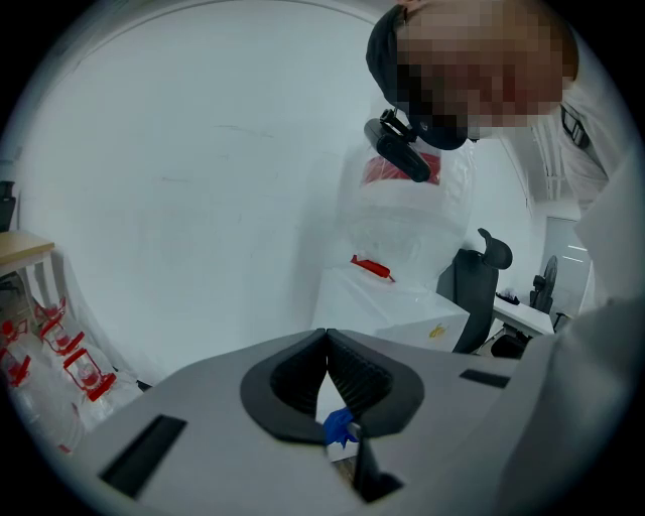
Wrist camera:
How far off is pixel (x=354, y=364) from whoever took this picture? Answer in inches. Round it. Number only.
3
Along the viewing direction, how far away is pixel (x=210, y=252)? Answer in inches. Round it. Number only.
13
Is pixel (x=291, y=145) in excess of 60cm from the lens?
nope
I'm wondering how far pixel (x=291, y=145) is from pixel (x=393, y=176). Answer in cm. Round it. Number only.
27
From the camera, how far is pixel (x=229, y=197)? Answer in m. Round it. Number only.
0.33
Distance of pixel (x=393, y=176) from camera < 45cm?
yep
